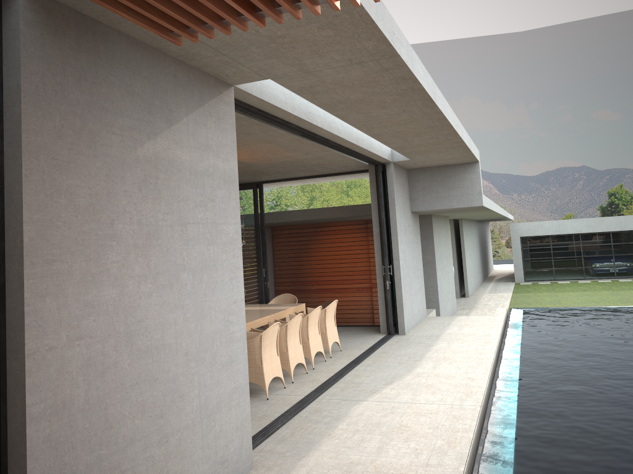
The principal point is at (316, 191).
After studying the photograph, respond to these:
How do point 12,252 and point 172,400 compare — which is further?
point 172,400

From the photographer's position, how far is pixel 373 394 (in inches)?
255

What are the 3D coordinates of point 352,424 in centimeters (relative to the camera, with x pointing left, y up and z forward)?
(-36, -234, 545)

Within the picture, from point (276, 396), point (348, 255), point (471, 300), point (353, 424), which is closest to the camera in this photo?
point (353, 424)

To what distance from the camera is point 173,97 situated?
13.0ft

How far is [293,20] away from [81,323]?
87.1 inches

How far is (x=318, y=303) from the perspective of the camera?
1560 centimetres

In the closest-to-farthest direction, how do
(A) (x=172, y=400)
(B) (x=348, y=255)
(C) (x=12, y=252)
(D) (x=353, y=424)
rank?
(C) (x=12, y=252), (A) (x=172, y=400), (D) (x=353, y=424), (B) (x=348, y=255)

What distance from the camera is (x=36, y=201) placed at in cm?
278

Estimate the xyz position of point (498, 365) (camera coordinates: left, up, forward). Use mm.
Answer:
(-2489, -2389, 7469)

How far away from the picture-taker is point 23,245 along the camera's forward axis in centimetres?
269

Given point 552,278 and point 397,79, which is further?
point 552,278

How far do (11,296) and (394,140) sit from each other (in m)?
6.20

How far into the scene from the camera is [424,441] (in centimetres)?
489

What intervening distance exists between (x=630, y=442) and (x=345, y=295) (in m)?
10.9

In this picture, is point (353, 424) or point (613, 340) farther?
point (613, 340)

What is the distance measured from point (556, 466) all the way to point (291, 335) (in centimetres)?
378

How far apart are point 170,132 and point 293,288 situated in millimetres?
12439

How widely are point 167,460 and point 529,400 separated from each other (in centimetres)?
405

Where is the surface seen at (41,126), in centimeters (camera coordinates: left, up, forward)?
(144, 34, 285)

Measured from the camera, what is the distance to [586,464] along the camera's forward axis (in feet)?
13.9

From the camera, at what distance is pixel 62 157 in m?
2.96

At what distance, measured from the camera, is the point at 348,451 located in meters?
4.78
